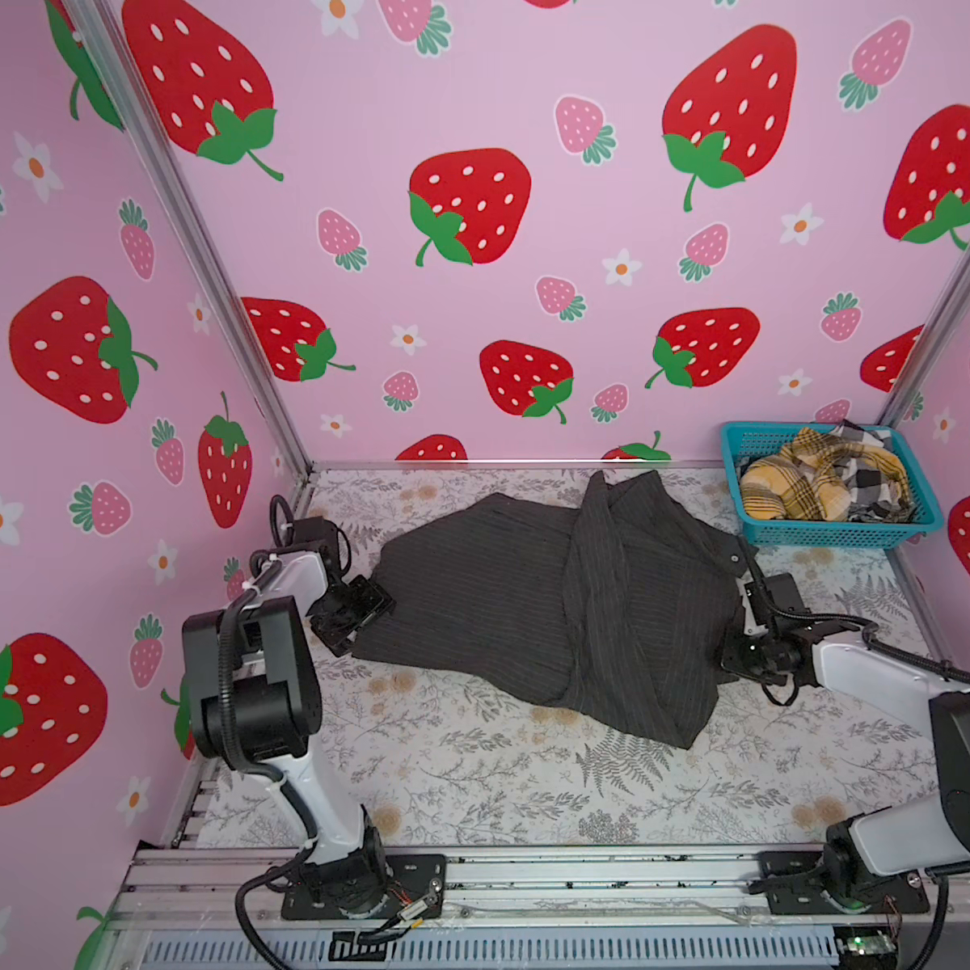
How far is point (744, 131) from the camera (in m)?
0.804
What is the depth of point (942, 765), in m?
0.481
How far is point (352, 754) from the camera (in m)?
0.866
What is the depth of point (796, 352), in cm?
108.4
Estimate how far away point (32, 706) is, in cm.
62.2
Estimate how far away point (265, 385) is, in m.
1.081
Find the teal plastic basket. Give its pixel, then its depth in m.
(742, 440), 1.181 m
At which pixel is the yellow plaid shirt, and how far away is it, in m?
(799, 482), 1.065 m
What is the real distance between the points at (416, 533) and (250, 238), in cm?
54.4
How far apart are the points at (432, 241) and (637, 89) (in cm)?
35.7
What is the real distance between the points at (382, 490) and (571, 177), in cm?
66.7
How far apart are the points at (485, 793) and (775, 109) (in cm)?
100.8
